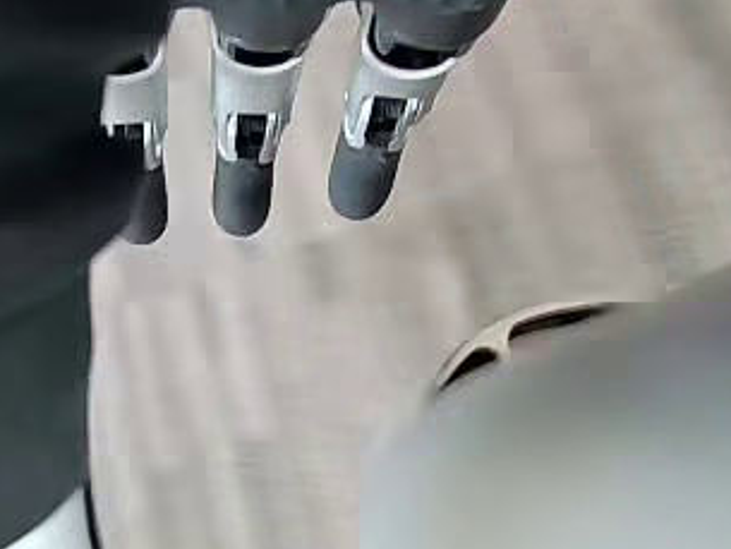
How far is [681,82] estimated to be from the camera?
682mm

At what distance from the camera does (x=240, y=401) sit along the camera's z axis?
0.697m

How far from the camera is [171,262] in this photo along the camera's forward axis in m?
0.751

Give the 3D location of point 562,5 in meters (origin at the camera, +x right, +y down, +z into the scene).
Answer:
(0.171, -0.243, 0.725)

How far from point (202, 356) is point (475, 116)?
34.7cm

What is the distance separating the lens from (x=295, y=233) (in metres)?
0.732

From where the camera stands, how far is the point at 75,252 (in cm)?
5.7

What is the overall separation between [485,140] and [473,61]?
0.271 ft

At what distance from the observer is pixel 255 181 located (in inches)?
7.45

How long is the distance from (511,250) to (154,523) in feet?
1.400

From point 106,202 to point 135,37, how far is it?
0.015m

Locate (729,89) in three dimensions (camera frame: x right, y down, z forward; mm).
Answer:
(283, -148, 672)

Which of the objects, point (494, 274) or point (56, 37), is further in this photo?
point (494, 274)

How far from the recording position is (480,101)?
2.364 ft

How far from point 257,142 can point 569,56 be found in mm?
591

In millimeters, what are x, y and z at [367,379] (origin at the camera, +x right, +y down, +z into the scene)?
(0, 98, 684)

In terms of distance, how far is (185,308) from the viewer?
2.410ft

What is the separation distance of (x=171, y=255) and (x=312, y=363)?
0.197 meters

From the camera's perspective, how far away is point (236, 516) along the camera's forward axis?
0.674 meters
